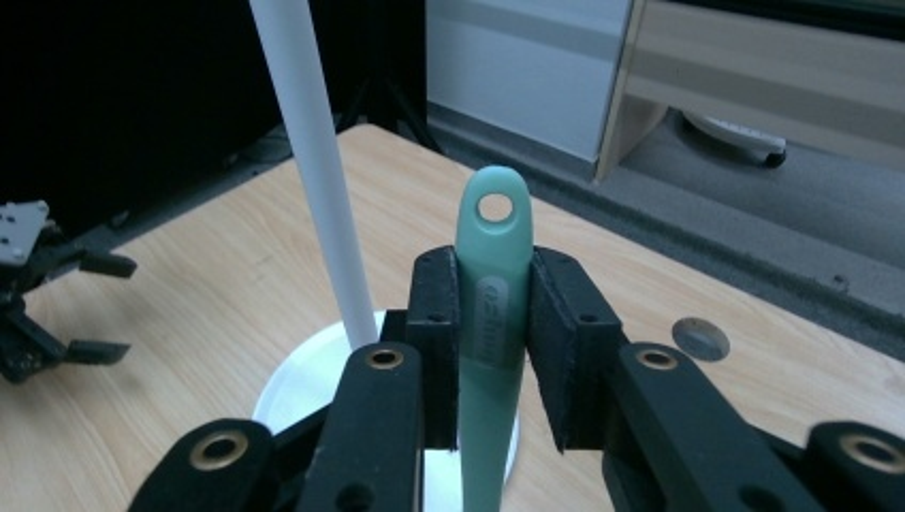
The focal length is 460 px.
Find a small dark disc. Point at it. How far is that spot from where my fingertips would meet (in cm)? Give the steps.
Where the fingertips would meet: pixel (488, 291), depth: about 11.2 cm
Small dark disc: pixel (703, 340), depth: about 42.1 cm
Forward = object depth - fingertip depth = 42.1 - 11.2 = 30.9 cm
Right of the fingertips: about 22.2 cm
Down from the fingertips: about 6.8 cm
Distance = sqrt(forward^2 + right^2 + down^2) = sqrt(30.9^2 + 22.2^2 + 6.8^2) = 38.7 cm
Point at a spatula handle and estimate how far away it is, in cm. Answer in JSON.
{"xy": [491, 297], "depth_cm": 10.1}
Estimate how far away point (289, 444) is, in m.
0.064
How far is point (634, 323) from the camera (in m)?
0.432
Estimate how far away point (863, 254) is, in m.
1.346
